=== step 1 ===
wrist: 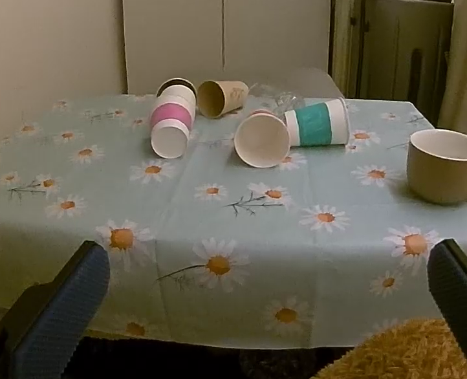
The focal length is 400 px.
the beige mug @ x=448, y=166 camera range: 39.7 centimetres
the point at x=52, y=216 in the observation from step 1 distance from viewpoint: 43.8 centimetres
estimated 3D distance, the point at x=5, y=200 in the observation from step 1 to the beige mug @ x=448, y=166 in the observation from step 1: 54.7 centimetres
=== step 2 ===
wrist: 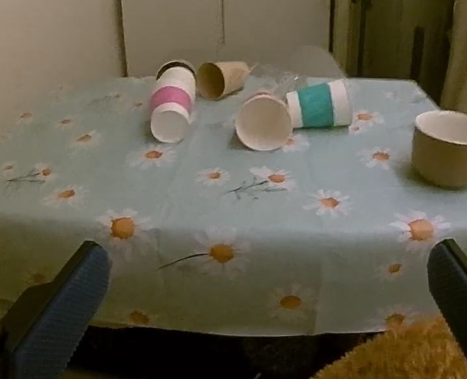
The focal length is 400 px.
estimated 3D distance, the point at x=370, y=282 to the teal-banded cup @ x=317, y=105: 26.8 centimetres
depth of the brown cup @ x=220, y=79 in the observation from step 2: 69.2 centimetres
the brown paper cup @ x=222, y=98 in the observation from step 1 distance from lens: 71.5 centimetres
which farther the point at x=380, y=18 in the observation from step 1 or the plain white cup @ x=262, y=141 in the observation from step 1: the point at x=380, y=18 in the observation from step 1
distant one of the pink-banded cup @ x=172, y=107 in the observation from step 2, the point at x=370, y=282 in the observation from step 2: the pink-banded cup @ x=172, y=107 in the observation from step 2
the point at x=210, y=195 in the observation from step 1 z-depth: 48.0 centimetres
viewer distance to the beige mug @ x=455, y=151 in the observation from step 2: 38.6 centimetres
